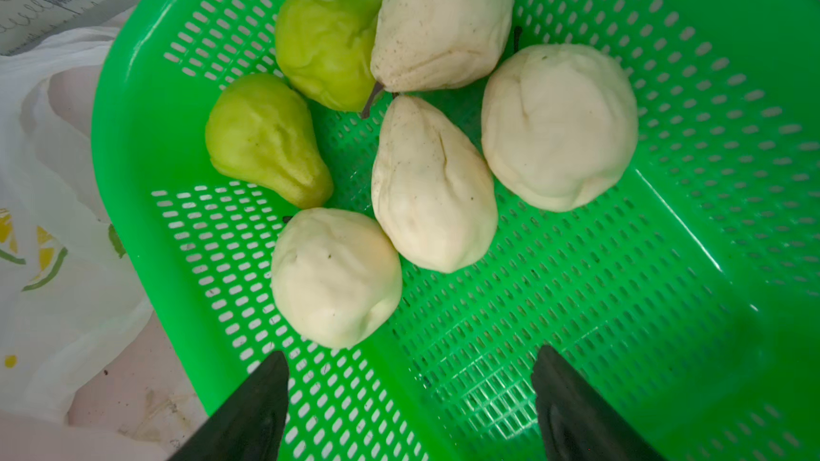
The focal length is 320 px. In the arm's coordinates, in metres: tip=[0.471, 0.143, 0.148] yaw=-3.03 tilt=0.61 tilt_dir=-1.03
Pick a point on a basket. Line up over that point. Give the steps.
Basket: at (698, 52)
Where the gripper would land: (461, 281)
Error right in the image: about 0.100 m
Error up in the image: about 0.101 m
Image right, in the arm's axes = (cos(yaw), sin(yaw)) = (cos(-3.03), sin(-3.03)) = (-0.994, -0.111)
Image up, in the arm's axes = (-sin(yaw), cos(yaw)) = (0.111, -0.994)
Move = error right * image right + error up * image up = 0.100 * (-0.994, -0.111) + 0.101 * (0.111, -0.994) = (-0.088, -0.111) m
New position = tip + move = (0.471, 0.143) + (-0.088, -0.111) = (0.383, 0.032) m
Distance to move = sqrt((-0.088)^2 + (-0.111)^2) = 0.142 m
Lined up already (within 0.02 m)? 0.142 >= 0.02, so no
